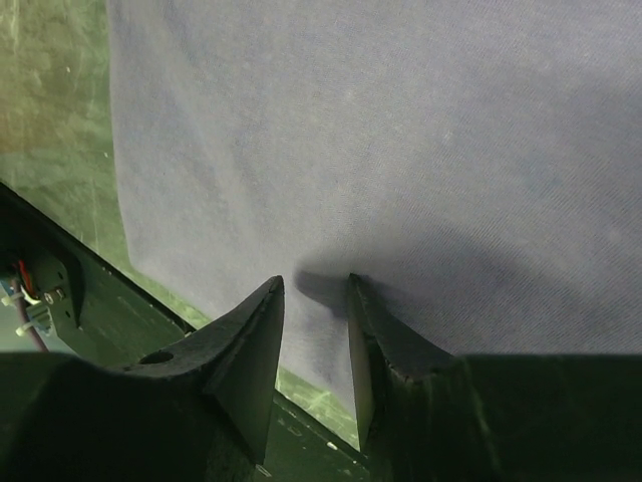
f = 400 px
Q: Guess how far the surface at (578, 322) is from the lens. Measure in cm.
A: approximately 11 centimetres
Q: I'd like to know which is nearer the camera: the surface at (183, 396) or the surface at (20, 116).
A: the surface at (183, 396)
Q: Checking: how far is the surface at (417, 265) from my camera right now (cm)?
A: approximately 13 centimetres
Q: What is the distance between the camera and the surface at (561, 69) (cm)?
A: approximately 9 centimetres
Q: I need to know which is nearer the camera, the surface at (324, 442) or the surface at (626, 293).
A: the surface at (626, 293)
Q: Q: distance between the surface at (20, 116) and the surface at (417, 265) (cm)?
A: approximately 26 centimetres
